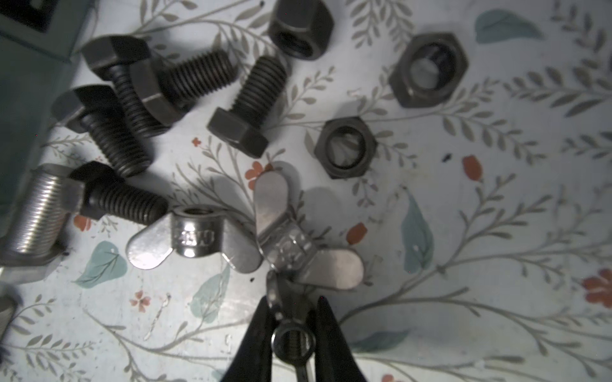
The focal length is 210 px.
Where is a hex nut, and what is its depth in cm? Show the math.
Position in the image: (438, 48)
Endpoints: (402, 55), (456, 87)
Size in the image = sqrt((456 - 402)^2 + (87 - 55)^2) = 63 px
Real size: about 2.1 cm
Distance from the camera = focal length * real size / size in the image = 210 * 2.1 / 63 = 7.0 cm
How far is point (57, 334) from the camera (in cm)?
11.8
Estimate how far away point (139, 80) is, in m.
0.08
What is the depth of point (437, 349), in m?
0.09
